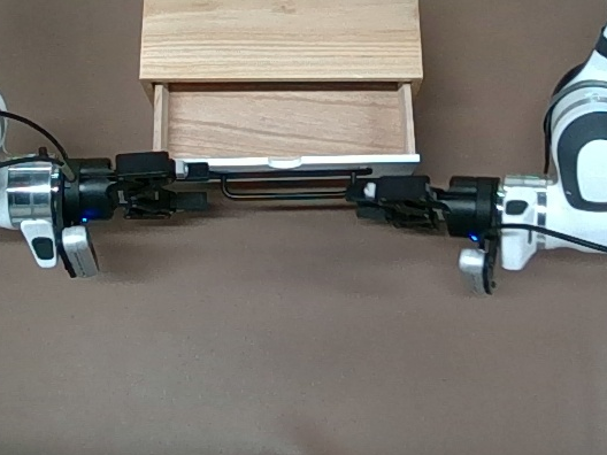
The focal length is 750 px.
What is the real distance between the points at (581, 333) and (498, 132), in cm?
30.4
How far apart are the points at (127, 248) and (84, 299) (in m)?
0.089
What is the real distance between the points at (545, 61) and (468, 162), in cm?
20.7
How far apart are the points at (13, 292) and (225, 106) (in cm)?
39.7
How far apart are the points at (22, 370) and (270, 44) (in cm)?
55.1
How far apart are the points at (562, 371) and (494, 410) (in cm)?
10.8
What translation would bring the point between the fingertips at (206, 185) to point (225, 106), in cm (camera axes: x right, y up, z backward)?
1.8, 10.0, -8.6
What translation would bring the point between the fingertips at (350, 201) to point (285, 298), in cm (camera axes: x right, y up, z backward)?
-8.0, -14.3, -10.0
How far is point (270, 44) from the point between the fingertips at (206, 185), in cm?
19.2
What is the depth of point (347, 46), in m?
0.930
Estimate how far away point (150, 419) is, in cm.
99.2
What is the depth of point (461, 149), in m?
1.111
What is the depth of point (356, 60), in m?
0.923
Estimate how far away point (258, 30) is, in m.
0.935
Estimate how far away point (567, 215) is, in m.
0.824
